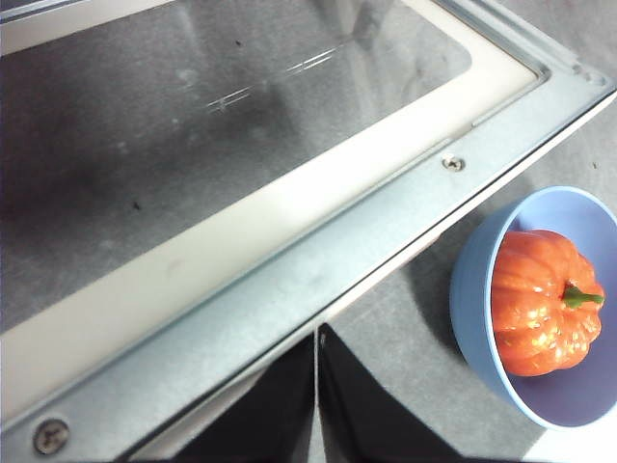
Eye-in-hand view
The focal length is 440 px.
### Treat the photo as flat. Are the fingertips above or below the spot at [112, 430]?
Above.

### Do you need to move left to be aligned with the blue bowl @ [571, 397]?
Nope.

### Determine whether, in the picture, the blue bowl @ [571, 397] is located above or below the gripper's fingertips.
Below.

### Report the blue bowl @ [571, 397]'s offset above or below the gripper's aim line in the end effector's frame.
Down 11.5 cm.

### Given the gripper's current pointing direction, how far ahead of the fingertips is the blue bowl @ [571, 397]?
10.8 cm.

